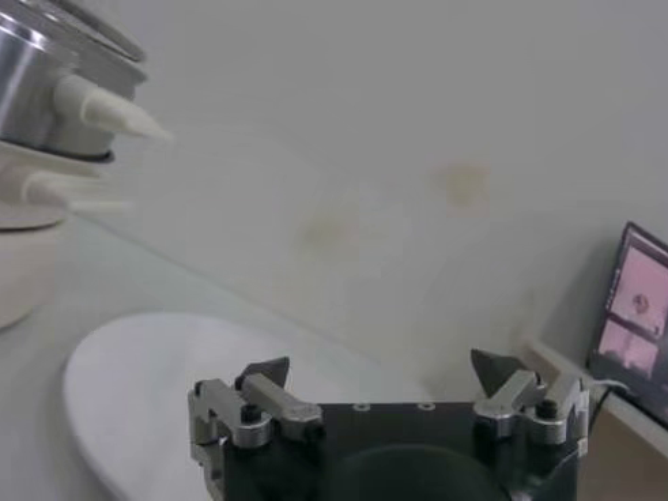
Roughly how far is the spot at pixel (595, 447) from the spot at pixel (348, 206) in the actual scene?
~0.461 metres
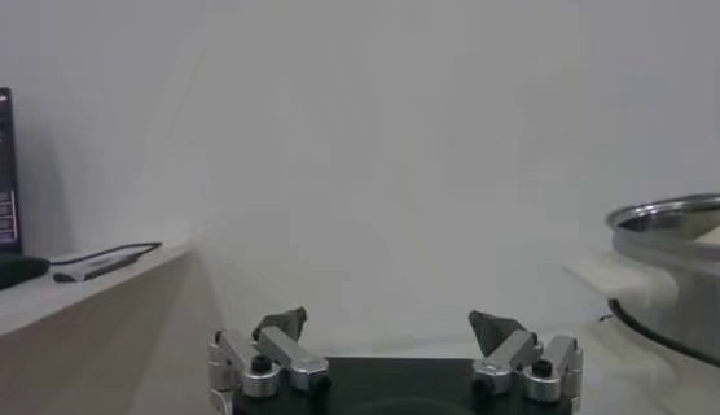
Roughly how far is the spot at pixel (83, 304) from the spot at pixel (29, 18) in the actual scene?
~0.464 metres
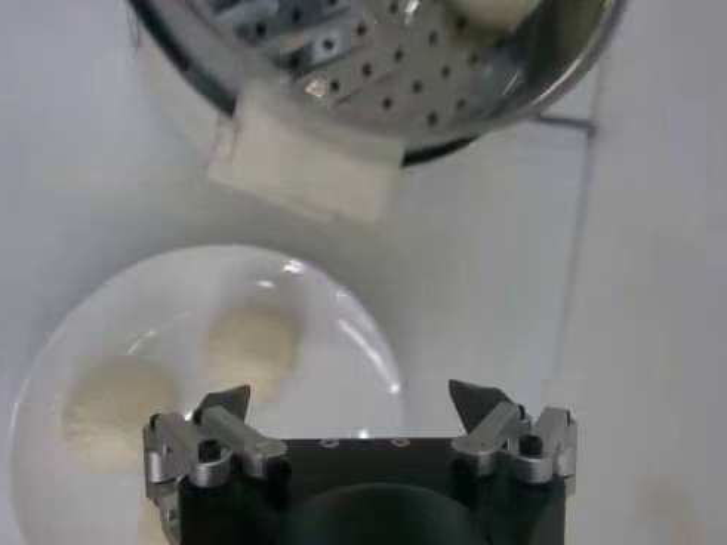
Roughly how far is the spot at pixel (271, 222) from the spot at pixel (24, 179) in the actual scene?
~0.190 metres
